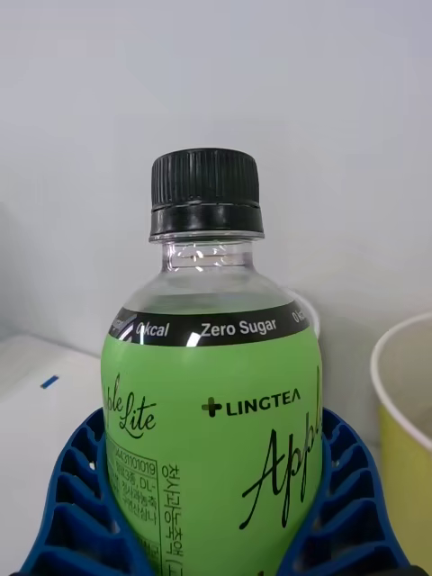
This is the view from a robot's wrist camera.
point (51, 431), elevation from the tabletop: 0.0cm
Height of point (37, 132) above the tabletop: 45.2cm
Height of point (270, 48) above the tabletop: 49.1cm
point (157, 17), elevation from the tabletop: 54.2cm
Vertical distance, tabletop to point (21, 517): 0.0cm
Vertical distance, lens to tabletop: 44.0cm
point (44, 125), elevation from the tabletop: 46.0cm
